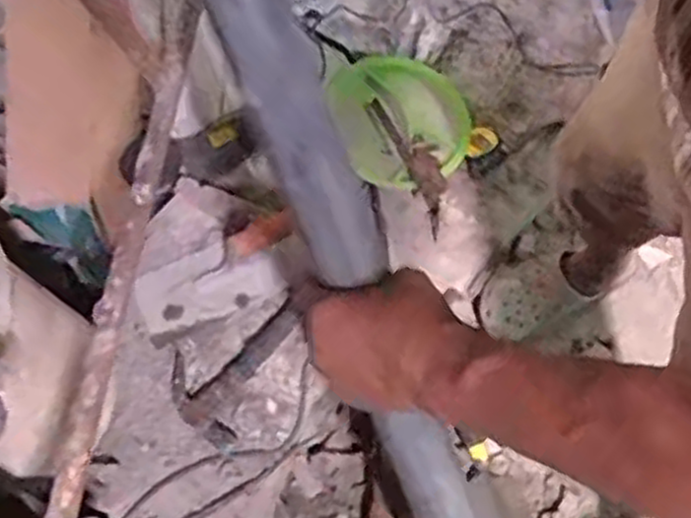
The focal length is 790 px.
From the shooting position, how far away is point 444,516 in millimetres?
602

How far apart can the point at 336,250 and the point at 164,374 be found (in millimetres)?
631

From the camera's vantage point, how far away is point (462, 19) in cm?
145.6

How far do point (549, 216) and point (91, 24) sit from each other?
76.3cm

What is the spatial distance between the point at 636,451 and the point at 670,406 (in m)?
0.027

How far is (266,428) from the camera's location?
1.047 m

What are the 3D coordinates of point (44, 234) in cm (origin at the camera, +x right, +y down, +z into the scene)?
(-40.5, -3.4, 114.5)

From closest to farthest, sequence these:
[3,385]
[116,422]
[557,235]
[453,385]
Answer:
[453,385]
[3,385]
[116,422]
[557,235]

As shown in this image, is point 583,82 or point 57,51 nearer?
point 57,51

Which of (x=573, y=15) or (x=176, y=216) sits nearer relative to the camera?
(x=176, y=216)

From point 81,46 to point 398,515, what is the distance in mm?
785

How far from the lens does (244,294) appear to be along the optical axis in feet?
3.555

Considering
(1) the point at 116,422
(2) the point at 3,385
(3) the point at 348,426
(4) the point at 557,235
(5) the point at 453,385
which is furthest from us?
(4) the point at 557,235

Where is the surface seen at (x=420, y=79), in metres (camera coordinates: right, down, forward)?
(0.134, -0.317, 1.380)

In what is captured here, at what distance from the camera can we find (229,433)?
3.390 ft

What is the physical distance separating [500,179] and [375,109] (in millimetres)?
241

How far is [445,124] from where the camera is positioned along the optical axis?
52.30 inches

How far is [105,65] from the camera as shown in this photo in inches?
47.64

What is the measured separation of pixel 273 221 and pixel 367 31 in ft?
1.901

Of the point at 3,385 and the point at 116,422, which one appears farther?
the point at 116,422

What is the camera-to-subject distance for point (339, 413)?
117.7cm

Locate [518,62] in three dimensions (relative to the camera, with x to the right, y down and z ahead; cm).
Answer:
(31.7, -36.1, 141.3)

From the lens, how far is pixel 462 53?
1418 millimetres
